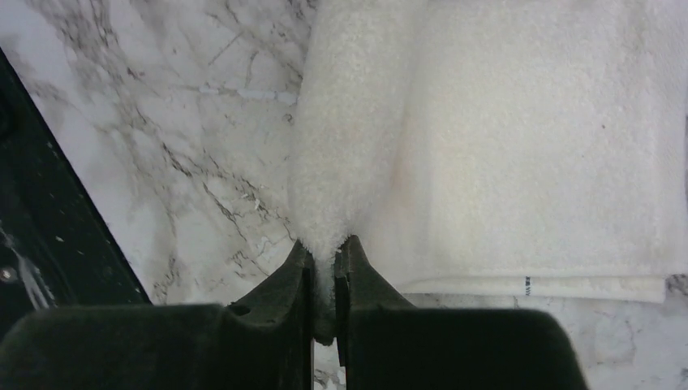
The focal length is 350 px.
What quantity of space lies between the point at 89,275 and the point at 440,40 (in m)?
0.277

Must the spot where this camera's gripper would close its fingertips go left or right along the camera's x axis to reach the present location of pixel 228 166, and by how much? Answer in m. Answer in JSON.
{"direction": "left", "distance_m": 0.070}

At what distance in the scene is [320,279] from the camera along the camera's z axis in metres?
0.106

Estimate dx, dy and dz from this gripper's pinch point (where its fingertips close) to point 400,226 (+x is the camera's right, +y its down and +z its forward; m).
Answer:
(0.037, -0.002, 0.050)

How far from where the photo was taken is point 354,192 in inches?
5.25

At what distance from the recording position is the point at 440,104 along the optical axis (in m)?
0.204

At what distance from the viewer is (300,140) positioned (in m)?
0.136

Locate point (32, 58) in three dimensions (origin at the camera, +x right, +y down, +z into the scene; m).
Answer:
(-0.229, -0.101, 0.253)

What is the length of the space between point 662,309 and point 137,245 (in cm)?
31.8

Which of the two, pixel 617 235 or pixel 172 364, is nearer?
pixel 172 364

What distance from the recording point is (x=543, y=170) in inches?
7.73

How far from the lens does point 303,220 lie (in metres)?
0.129

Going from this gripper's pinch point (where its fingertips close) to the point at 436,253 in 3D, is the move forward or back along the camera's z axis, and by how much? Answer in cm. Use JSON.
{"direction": "forward", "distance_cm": 5.3}

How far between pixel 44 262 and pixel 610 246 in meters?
0.365

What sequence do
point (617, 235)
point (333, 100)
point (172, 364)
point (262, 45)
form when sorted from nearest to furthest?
1. point (172, 364)
2. point (333, 100)
3. point (617, 235)
4. point (262, 45)

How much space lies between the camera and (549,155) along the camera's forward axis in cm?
19.6

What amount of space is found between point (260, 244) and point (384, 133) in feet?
0.400

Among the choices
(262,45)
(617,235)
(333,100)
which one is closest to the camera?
(333,100)

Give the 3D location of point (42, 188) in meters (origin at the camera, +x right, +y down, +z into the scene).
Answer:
(-0.218, -0.006, 0.249)

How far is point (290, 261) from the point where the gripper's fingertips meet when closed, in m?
0.040

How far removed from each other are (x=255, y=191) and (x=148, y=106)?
0.098 meters

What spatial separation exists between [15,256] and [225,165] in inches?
6.73

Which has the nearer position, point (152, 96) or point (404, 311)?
point (404, 311)

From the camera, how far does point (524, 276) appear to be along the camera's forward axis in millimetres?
197

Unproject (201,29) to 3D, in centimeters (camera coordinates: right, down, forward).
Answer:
(-9.7, -11.2, 23.4)

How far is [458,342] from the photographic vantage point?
0.104 feet

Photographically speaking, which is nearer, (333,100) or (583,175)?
(333,100)
